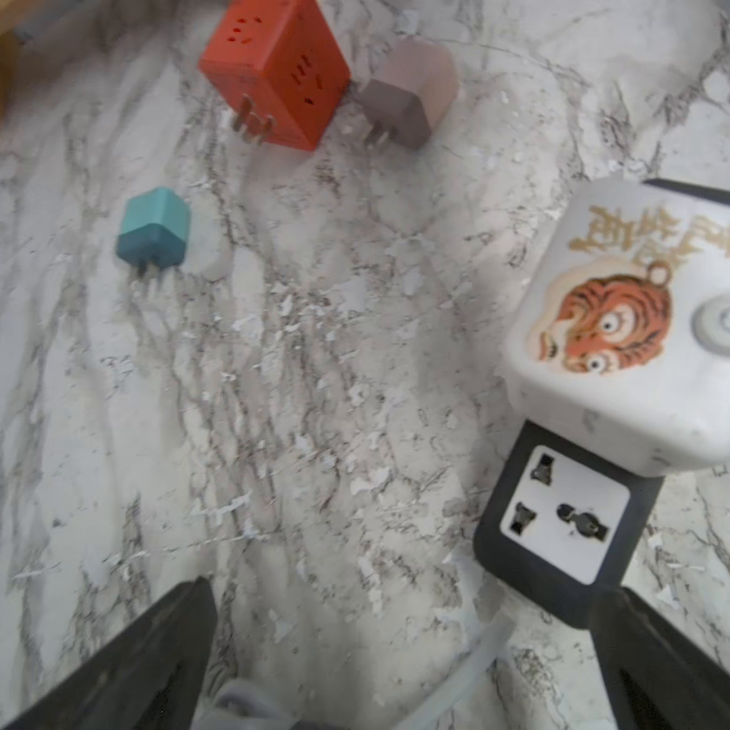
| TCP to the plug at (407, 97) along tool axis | 20.4 cm. |
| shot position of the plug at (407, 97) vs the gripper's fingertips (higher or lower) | Higher. |
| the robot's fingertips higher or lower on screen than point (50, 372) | Lower. |
